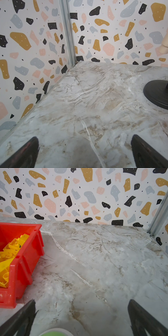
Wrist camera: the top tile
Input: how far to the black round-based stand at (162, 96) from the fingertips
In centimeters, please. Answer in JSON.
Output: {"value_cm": 26.8}
